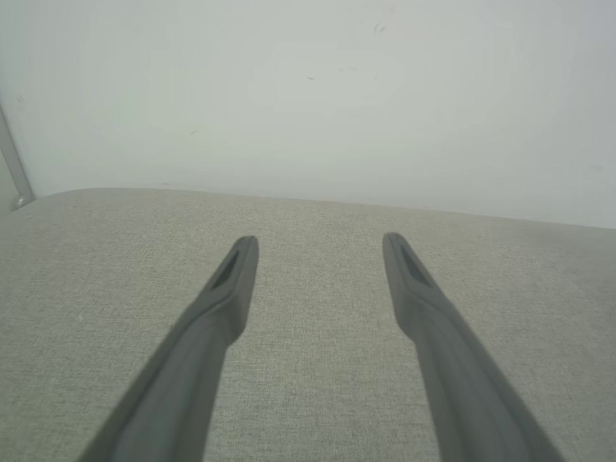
Query: Say the depth of the spot at pixel x=233, y=414. Answer in millimetres. Just the number.
Result: 208
Query: Report the depth value at the spot at pixel x=391, y=390. Answer in millimetres. Just the number.
Result: 225
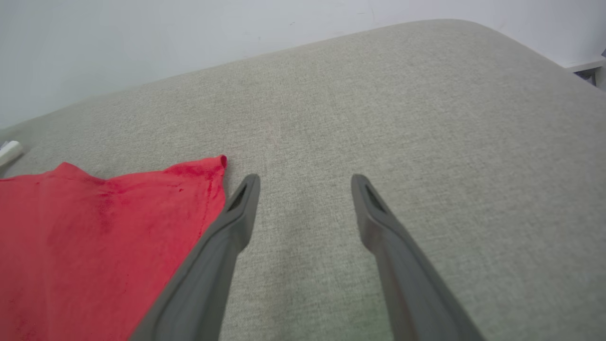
Query: Say the depth of the spot at pixel x=431, y=206. Answer in millimetres. Just the number.
Result: 140
Query: Report the depth value at the spot at pixel x=246, y=272. Answer in millimetres. Just the number.
Result: 131
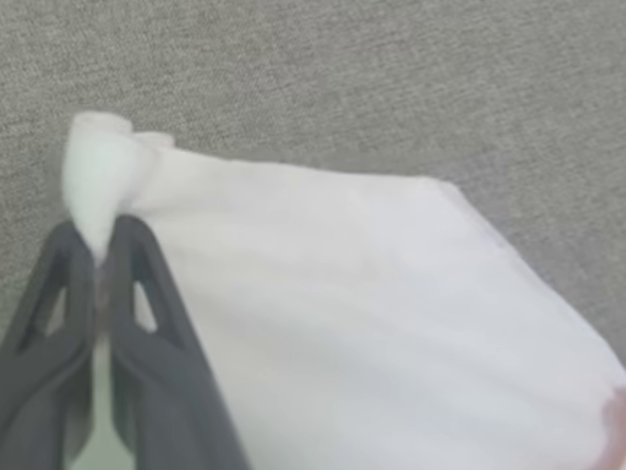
Query: Say the depth of the spot at pixel x=522, y=245. Answer in millimetres. Just the number.
Result: 211
Query: Report the depth value at the spot at pixel x=418, y=159. Answer in millimetres. Just the number.
Result: 207
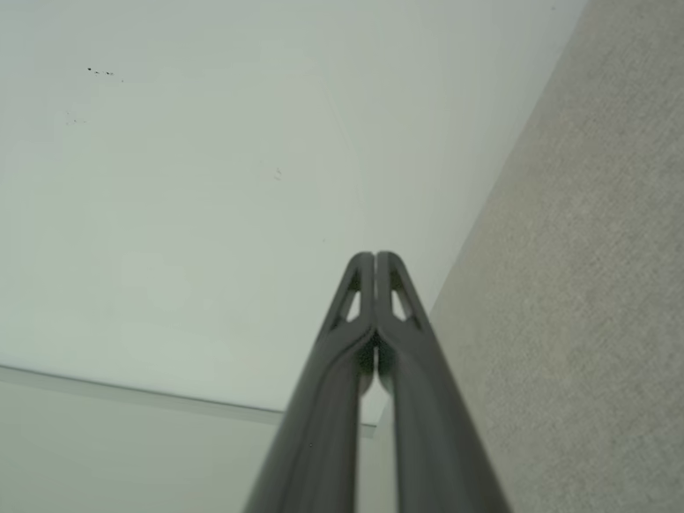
Query: Say the depth of the spot at pixel x=258, y=287. Answer in millimetres. Just the number.
Result: 803
Query: Report the depth value at the spot at pixel x=235, y=351. Answer in millimetres. Just the number.
Result: 918
